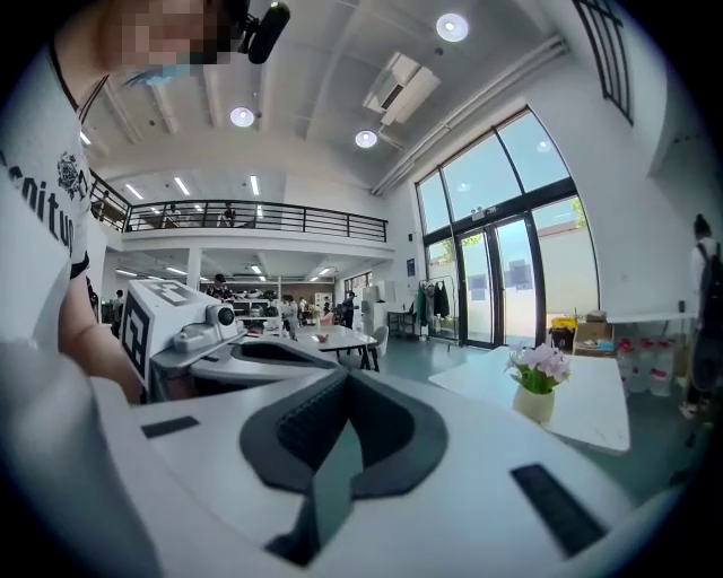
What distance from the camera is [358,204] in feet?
15.579

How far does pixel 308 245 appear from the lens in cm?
405.5

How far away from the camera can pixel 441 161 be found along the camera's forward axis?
3.275 m

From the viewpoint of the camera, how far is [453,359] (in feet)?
8.230

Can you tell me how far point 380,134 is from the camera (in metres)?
3.172

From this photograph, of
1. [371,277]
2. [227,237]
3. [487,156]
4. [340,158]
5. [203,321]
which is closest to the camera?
[203,321]

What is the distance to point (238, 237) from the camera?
344.0cm

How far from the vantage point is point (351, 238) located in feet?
14.663

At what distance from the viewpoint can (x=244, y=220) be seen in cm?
352.7

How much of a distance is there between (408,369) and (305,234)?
11.989 ft

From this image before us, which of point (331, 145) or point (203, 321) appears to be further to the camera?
point (331, 145)

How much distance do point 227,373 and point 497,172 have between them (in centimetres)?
420.9

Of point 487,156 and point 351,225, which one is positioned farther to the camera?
point 351,225

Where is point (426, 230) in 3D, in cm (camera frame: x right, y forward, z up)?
(183.7, 403.7, 144.6)

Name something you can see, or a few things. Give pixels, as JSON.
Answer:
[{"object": "table", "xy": [600, 423]}, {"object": "vase", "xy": [534, 404]}]

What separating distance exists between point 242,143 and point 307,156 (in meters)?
1.666

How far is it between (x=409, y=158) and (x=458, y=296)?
135.01 inches

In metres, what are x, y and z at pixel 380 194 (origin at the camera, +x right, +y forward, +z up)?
(0.814, 4.991, 2.953)
